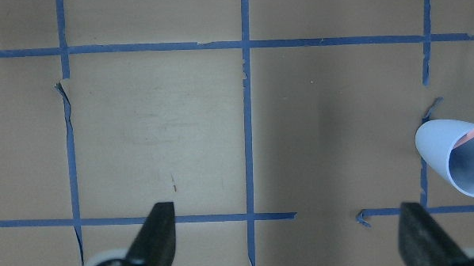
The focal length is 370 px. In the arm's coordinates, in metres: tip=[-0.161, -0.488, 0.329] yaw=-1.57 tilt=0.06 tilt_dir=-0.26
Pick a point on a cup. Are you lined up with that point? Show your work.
Cup: pixel (464, 158)
Where the gripper would land: (263, 110)
Error right in the picture ≈ 0.254 m
Error up in the picture ≈ -0.065 m
Picture right, in the arm's axes = (cos(yaw), sin(yaw)) = (cos(-1.57), sin(-1.57)) = (0.001, -1.000)
Picture up, in the arm's axes = (-sin(yaw), cos(yaw)) = (1.000, 0.001)
Move = error right × picture right + error up × picture up = 0.254 × (0.001, -1.000) + (-0.065) × (1.000, 0.001) = (-0.065, -0.254) m
Target = tip + move = (-0.161, -0.488) + (-0.065, -0.254) = (-0.226, -0.742) m
Distance to move = √((-0.065)² + (-0.254)²) = 0.262 m
Lined up (within 0.02 m)? 0.262 ≥ 0.02, so no
